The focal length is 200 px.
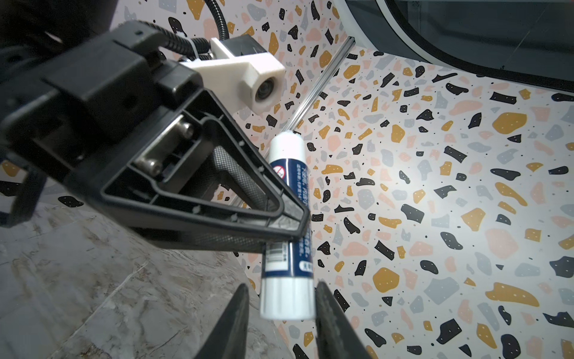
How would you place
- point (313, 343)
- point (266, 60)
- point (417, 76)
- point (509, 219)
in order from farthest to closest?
point (417, 76)
point (313, 343)
point (509, 219)
point (266, 60)

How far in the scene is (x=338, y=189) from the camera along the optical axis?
70.1 cm

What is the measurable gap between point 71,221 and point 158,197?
1.877 ft

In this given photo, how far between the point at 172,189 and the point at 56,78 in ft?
0.160

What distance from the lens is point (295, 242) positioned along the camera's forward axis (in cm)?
9.2

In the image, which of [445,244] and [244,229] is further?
[445,244]

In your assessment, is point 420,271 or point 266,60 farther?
point 420,271

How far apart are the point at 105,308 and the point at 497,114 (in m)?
0.999

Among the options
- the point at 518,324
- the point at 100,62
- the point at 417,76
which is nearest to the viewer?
the point at 100,62

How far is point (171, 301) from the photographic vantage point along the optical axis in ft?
1.496

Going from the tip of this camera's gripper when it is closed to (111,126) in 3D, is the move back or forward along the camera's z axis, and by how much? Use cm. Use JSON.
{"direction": "back", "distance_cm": 2.1}

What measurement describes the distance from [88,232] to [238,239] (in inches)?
21.78

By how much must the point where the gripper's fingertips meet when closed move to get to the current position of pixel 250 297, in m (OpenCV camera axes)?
(-0.102, 0.314, 0.561)

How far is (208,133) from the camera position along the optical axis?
0.099 meters

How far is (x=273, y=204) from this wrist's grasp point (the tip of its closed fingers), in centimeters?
3.8

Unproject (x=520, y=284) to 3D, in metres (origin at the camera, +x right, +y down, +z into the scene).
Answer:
(0.506, 0.213, 0.427)

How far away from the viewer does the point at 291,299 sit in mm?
83

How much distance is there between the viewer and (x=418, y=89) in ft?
2.215

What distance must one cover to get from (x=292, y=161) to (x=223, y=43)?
0.098 meters

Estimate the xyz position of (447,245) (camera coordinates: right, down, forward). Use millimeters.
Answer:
(418, 161, 509)

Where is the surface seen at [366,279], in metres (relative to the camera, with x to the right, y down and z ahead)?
(0.238, 0.270, 0.571)

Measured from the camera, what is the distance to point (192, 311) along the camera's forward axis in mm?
472

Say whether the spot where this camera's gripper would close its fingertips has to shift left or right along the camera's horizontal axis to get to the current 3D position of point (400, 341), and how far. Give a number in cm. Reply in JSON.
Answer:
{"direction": "right", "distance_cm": 29.0}

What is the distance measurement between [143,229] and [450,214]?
667 mm

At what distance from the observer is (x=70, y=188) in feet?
0.229

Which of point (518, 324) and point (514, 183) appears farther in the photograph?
point (514, 183)

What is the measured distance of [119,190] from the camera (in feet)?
0.243
